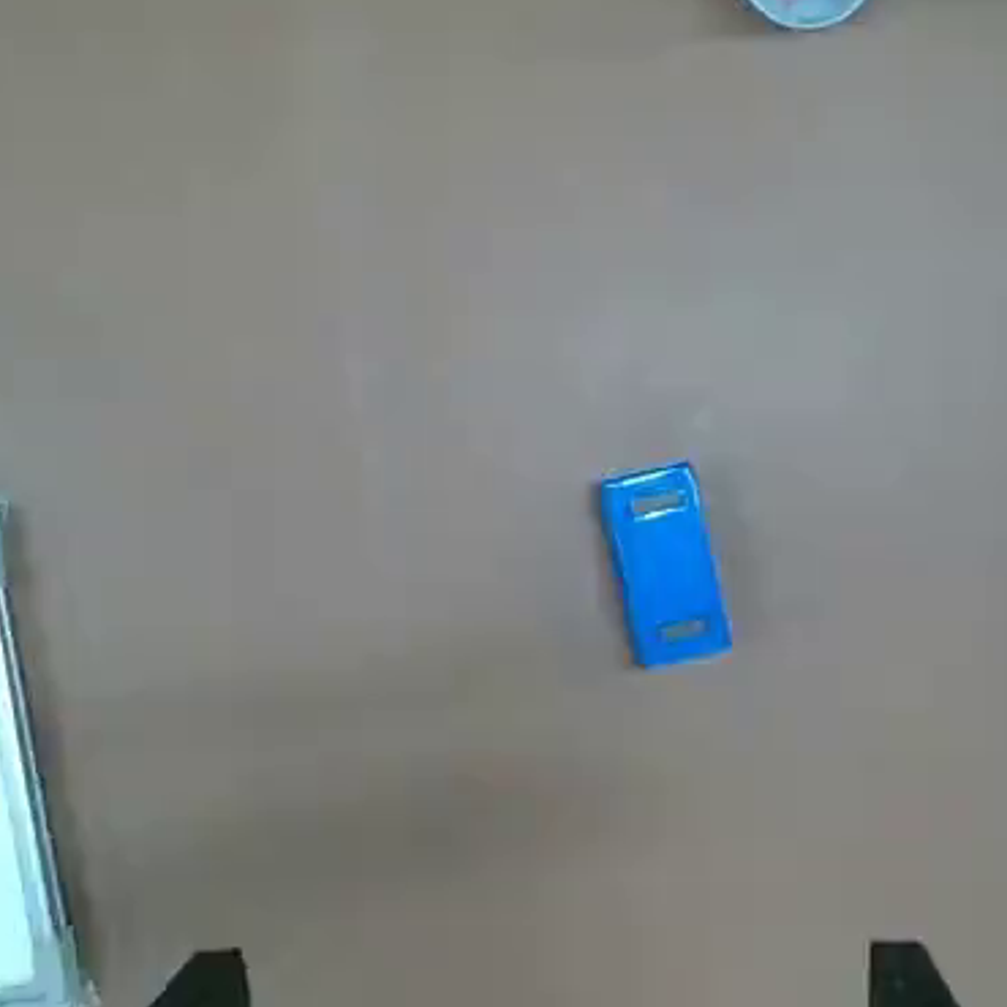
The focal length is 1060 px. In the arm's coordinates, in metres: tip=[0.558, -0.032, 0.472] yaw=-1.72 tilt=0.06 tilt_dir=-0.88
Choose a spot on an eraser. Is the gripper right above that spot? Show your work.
Eraser: pixel (668, 564)
Where the gripper would land: (582, 621)
Gap right in the picture ≈ 0.048 m
Gap up in the picture ≈ 0.033 m
Picture right, in the arm's axes = (cos(yaw), sin(yaw)) = (cos(-1.72), sin(-1.72)) = (-0.149, -0.989)
Picture up, in the arm's axes = (-sin(yaw), cos(yaw)) = (0.989, -0.149)
Move = gap right * picture right + gap up * picture up = 0.048 * (-0.149, -0.989) + 0.033 * (0.989, -0.149) = (0.025, -0.052) m
New position = tip + move = (0.558, -0.032) + (0.025, -0.052) = (0.583, -0.084) m
Distance to move = sqrt(0.025^2 + (-0.052)^2) = 0.058 m
Lined up (within 0.02 m)? 0.058 >= 0.02, so no
